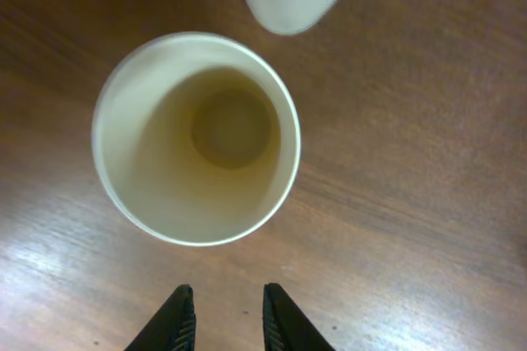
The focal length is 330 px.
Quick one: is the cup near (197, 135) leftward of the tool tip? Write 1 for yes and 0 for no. 1
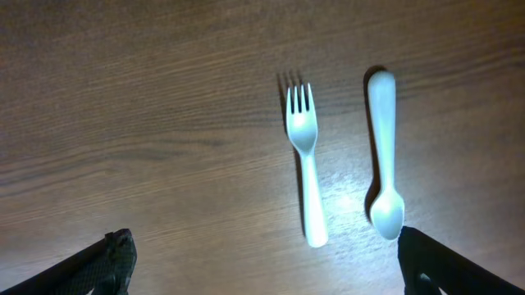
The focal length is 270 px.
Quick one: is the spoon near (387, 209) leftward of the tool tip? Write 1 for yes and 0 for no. 0
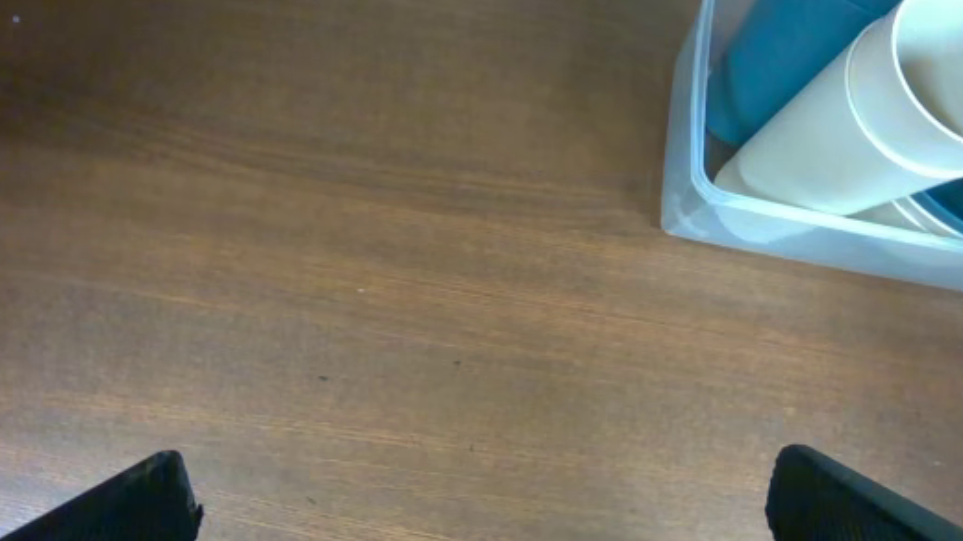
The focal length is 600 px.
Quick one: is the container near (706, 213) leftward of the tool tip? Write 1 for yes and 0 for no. 0
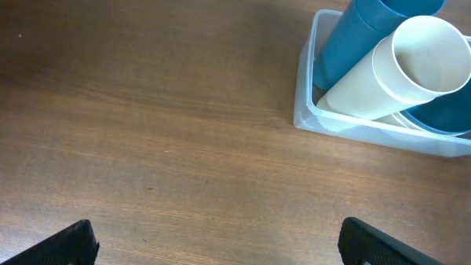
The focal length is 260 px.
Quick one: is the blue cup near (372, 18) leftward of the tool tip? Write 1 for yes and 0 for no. 0
